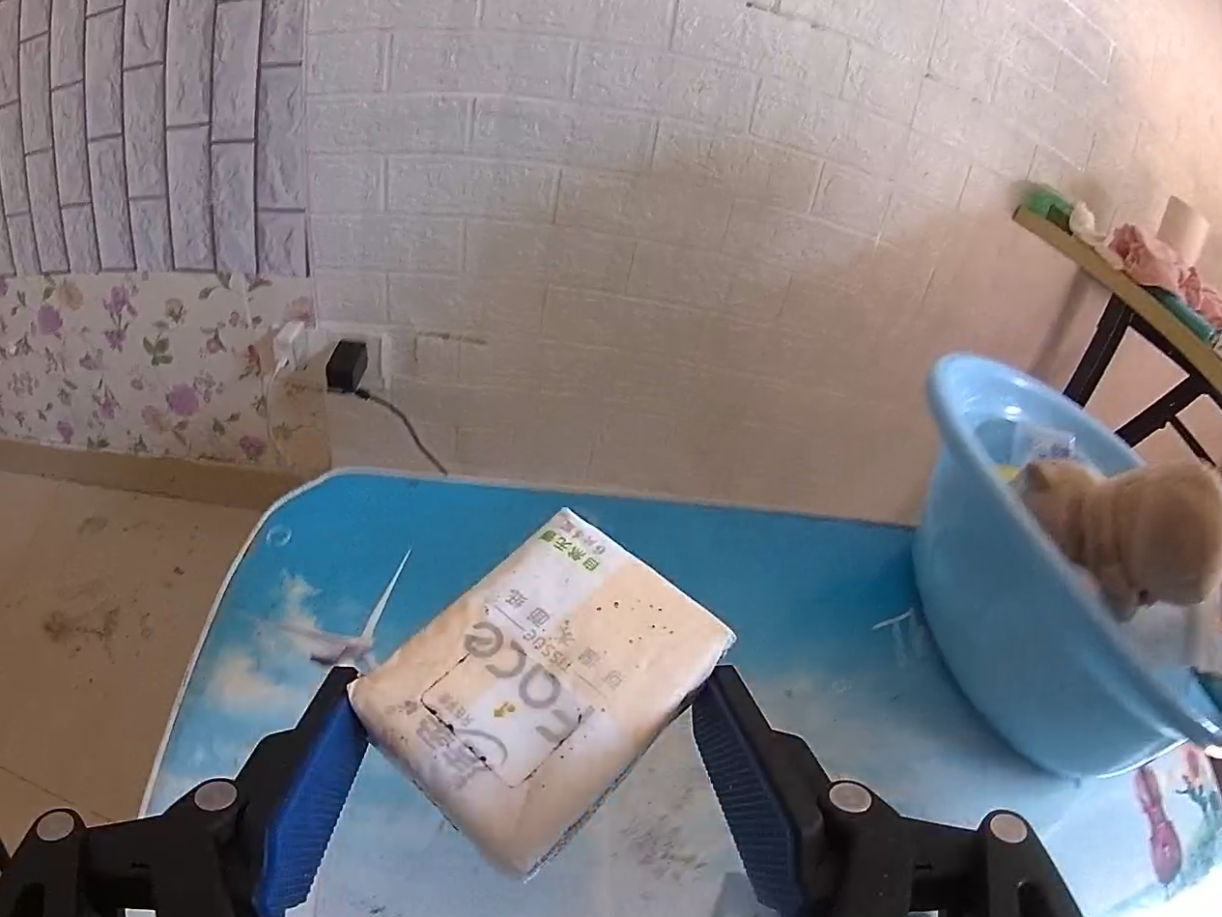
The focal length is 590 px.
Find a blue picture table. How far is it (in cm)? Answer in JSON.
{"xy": [796, 574], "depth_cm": 24.8}
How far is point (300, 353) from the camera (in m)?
0.735
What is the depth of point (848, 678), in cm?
20.9
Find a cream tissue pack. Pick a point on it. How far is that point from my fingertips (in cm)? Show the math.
Where the fingertips would meet: pixel (527, 677), depth ≈ 13.1 cm
Cream tissue pack: pixel (540, 700), depth ≈ 10.0 cm
Forward = object depth − fingertip depth = 10.0 − 13.1 = -3.1 cm
Right of the fingertips ≈ 0.2 cm
Down from the fingertips ≈ -0.4 cm
Distance = √(forward² + right² + down²) = √((-3.1)² + 0.2² + (-0.4)²) = 3.1 cm
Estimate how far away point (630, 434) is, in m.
0.815
